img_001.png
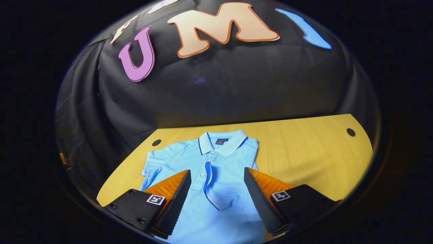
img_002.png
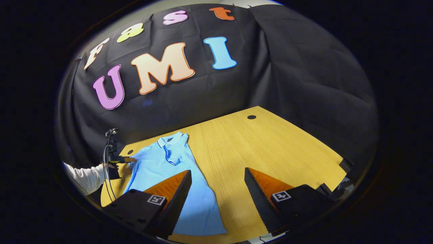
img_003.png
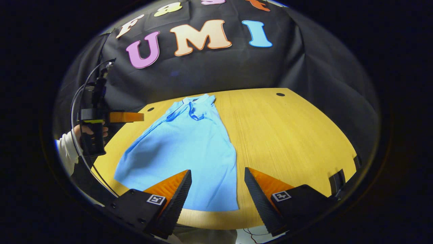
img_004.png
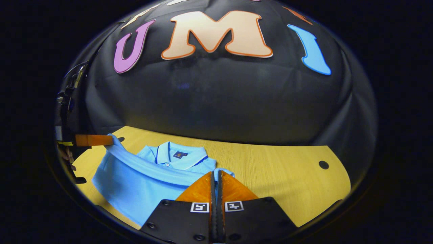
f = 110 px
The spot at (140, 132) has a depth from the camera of 0.414 meters.
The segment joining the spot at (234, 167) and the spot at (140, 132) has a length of 0.440 meters.
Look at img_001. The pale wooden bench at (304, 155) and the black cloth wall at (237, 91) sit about 0.301 meters from each other.
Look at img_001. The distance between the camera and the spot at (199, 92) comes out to 0.374 meters.
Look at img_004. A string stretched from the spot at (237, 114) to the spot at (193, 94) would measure 0.158 meters.
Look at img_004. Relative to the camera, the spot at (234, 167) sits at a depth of 0.261 meters.
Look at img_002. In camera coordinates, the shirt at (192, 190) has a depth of 0.263 meters.
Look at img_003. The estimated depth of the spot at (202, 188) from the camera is 0.190 meters.
